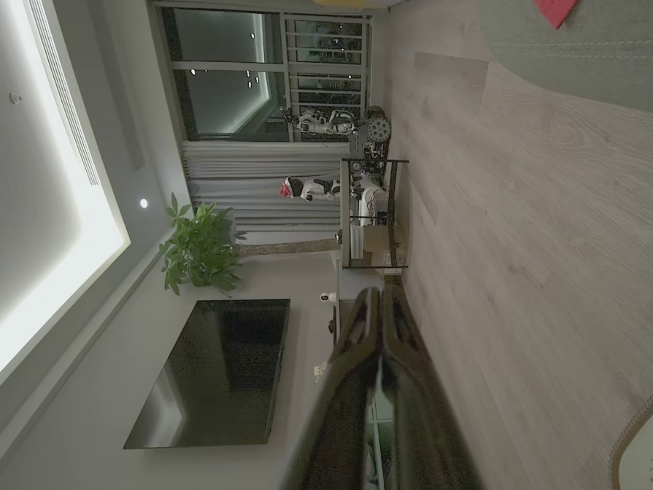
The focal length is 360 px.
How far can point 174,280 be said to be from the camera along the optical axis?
3.213m

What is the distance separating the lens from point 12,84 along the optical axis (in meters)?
2.706

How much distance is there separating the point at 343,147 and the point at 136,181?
80.45 inches

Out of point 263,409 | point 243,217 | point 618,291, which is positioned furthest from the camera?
point 243,217

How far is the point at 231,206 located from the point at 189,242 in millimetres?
1012

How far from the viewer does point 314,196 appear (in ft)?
11.867

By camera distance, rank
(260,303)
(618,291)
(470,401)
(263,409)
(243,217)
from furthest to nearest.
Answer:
(243,217) > (260,303) > (263,409) > (470,401) > (618,291)

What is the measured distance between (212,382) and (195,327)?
0.540 metres

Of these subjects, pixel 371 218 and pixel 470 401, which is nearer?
pixel 470 401

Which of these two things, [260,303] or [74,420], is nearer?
[74,420]

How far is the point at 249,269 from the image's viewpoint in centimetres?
340.4

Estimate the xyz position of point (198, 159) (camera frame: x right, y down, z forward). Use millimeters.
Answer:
(-1307, -882, 3992)

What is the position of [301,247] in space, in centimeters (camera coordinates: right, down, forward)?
(-20.1, 2.9, 321.6)

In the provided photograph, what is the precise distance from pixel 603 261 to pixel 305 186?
3193mm

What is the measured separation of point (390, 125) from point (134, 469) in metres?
2.893

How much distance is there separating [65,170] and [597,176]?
12.019 ft

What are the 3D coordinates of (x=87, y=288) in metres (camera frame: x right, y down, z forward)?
(-1.817, 0.337, 3.076)

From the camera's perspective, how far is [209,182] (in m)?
4.050

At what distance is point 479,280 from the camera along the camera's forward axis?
123.4 cm

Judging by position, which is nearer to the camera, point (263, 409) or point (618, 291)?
point (618, 291)

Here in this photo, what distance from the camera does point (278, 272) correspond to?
331.8 centimetres

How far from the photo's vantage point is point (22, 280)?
110.48 inches

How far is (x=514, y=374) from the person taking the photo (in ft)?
3.276
